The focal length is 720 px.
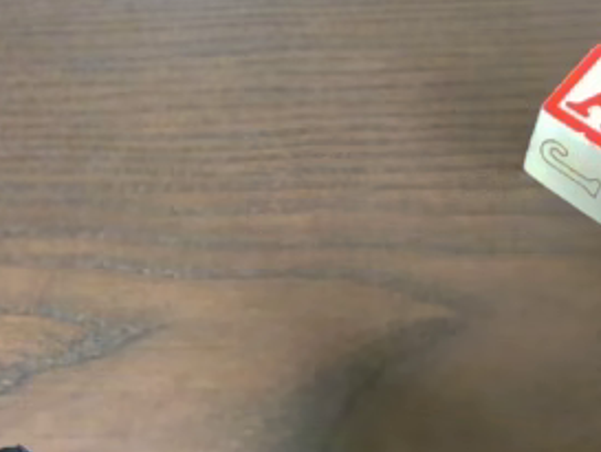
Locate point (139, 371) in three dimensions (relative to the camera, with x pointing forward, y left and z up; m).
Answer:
(0.190, 0.041, -0.038)

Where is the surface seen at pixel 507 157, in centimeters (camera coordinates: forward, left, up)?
(20.6, -6.1, 2.0)

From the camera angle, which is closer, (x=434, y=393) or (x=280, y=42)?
(x=434, y=393)

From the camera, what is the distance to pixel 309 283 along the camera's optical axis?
19.6cm

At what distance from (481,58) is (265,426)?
0.428 feet

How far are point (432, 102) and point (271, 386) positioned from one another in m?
0.099

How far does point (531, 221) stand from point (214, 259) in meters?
0.090

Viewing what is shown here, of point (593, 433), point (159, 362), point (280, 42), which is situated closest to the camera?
point (593, 433)

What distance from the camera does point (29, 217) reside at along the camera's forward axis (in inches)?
8.49

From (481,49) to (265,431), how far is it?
0.443 ft

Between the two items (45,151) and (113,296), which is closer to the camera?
(113,296)

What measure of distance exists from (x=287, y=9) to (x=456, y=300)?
116 millimetres

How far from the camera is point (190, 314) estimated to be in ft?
0.643

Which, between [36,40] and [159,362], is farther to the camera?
[36,40]

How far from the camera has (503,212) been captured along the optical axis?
0.199 meters

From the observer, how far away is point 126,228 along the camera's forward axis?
21.0 centimetres

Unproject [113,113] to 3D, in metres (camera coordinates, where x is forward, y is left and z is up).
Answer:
(0.230, 0.057, 0.035)

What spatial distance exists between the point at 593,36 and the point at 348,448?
15.1 cm

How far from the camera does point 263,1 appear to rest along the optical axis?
0.245 metres

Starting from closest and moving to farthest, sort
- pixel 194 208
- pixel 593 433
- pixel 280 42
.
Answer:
1. pixel 593 433
2. pixel 194 208
3. pixel 280 42

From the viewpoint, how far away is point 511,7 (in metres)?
0.232

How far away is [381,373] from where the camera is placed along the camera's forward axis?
0.598 ft

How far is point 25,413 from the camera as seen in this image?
189 mm
